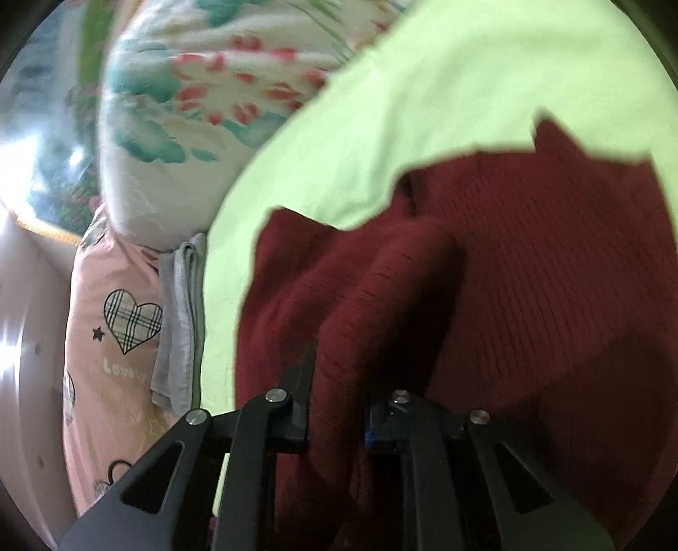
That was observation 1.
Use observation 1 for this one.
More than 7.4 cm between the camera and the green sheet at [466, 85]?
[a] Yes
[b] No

[a]

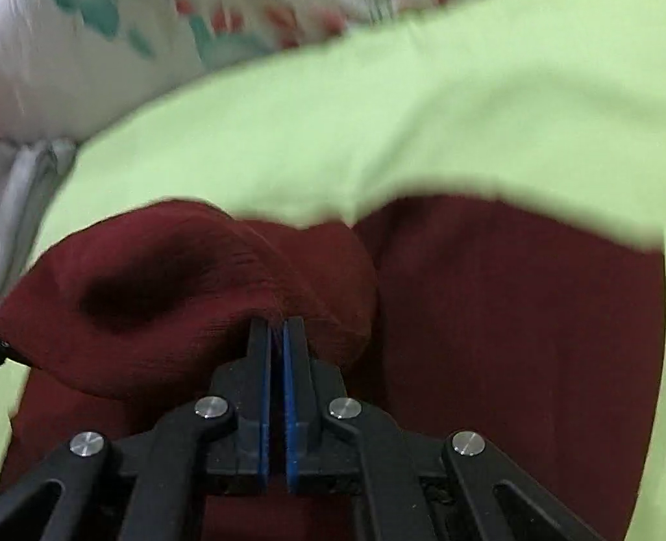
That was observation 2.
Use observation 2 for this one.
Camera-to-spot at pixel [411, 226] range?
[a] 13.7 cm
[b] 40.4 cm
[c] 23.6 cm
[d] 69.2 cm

[c]

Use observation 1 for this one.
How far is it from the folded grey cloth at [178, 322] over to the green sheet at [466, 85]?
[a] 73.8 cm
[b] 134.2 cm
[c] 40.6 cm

[a]

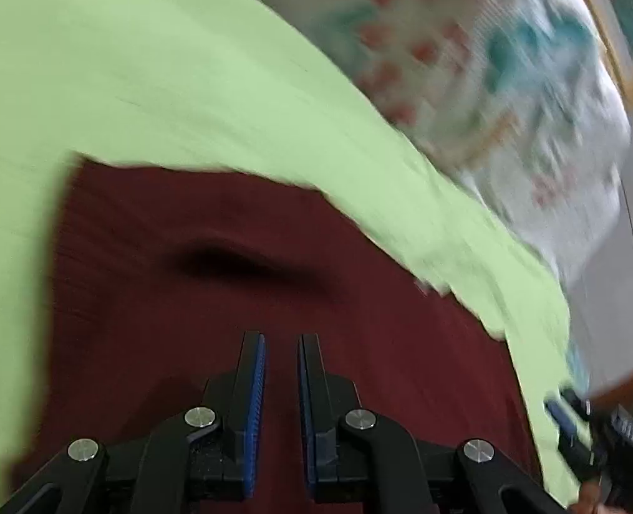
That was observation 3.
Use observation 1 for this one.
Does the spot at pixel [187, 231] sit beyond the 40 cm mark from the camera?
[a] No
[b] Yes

[b]

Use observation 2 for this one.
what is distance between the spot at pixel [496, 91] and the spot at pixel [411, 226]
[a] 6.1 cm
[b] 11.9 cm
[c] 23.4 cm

[b]

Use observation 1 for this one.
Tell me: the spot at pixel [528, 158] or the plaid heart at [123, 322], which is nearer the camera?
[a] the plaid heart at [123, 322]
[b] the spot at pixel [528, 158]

[b]

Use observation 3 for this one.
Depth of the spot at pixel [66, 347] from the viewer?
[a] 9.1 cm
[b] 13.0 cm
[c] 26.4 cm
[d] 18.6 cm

[b]

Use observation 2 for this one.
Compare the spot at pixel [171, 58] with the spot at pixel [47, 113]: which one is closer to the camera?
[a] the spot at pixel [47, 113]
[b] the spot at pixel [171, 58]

[b]

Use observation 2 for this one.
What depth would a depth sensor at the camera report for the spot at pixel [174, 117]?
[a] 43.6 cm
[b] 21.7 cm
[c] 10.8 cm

[a]

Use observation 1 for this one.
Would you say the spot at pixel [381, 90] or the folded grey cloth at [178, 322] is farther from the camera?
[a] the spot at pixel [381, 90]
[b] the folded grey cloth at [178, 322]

[b]

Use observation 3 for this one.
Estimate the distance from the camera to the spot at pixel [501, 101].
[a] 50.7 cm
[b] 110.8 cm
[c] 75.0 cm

[a]

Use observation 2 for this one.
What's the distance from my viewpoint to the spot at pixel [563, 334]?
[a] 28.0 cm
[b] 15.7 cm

[b]

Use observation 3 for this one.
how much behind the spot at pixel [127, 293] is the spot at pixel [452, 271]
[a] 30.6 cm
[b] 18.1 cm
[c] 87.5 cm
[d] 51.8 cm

[a]

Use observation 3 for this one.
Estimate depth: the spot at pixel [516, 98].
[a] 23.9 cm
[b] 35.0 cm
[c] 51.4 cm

[c]

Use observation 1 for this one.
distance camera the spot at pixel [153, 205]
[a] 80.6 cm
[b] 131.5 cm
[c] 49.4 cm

[c]

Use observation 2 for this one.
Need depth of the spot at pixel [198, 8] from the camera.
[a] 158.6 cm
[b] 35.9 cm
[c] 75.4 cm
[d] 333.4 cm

[b]

